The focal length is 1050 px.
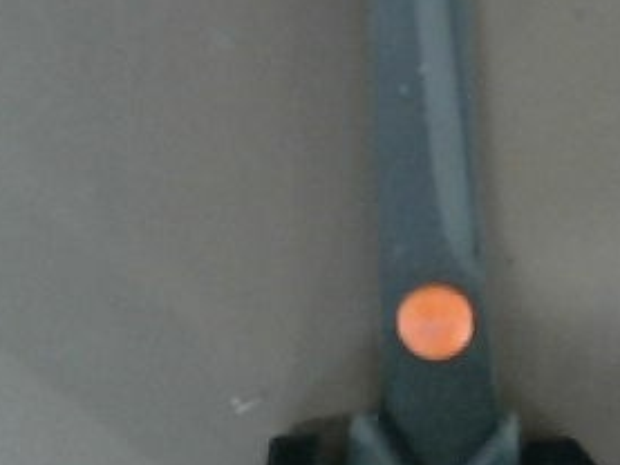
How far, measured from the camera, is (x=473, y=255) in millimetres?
137

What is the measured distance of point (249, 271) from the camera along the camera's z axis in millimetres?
145

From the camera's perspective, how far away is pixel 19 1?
0.455 ft

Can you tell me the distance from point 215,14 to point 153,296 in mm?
40

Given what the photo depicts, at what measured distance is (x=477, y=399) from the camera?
0.460 ft

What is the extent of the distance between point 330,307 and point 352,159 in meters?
0.021

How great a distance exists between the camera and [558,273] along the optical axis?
0.460 feet

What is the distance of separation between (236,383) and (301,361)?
0.033 feet

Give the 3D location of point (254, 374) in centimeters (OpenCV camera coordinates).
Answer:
(-0.8, 2.0, 14.9)

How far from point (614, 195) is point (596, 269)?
0.010 metres

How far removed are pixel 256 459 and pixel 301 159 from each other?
0.148ft

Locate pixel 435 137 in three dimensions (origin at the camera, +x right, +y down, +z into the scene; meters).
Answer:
(0.016, -0.012, 0.133)

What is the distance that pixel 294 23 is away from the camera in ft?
0.444

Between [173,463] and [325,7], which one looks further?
[173,463]

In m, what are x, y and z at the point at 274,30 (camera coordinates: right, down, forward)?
(-0.005, -0.026, 0.136)

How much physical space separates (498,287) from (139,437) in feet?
0.185

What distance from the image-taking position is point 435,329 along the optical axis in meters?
0.138

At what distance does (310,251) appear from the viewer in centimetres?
14.3

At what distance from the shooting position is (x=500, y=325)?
0.469 feet
